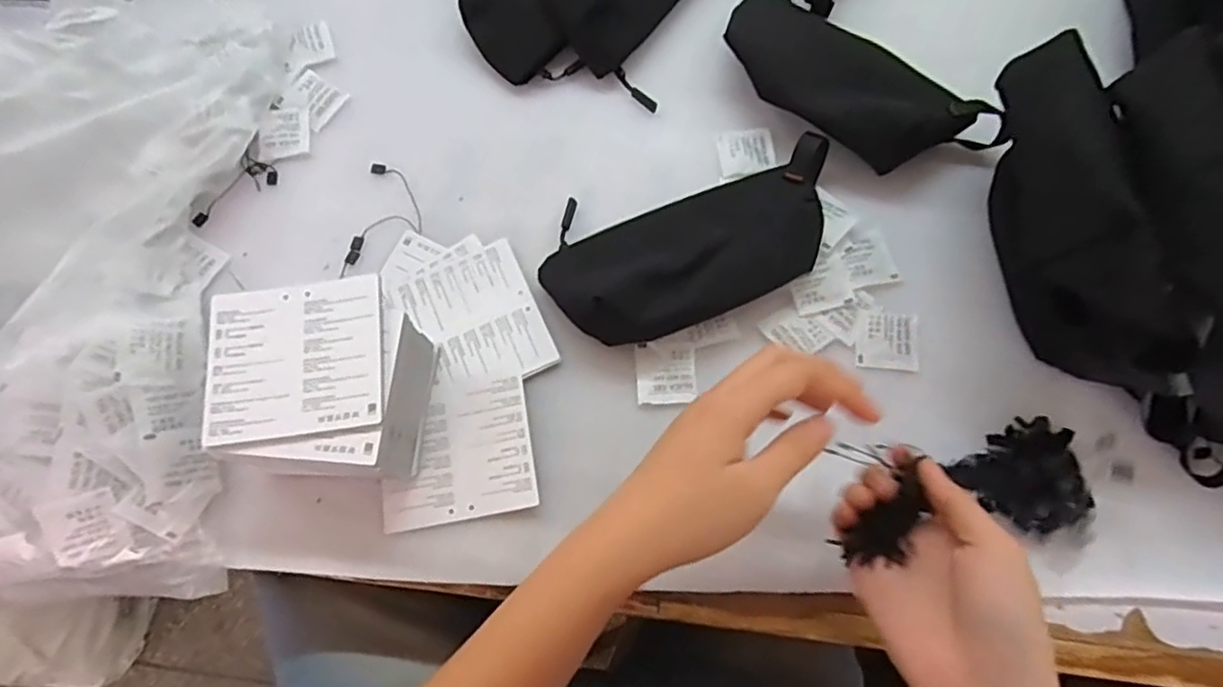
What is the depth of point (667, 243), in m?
0.418
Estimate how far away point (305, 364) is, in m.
0.365
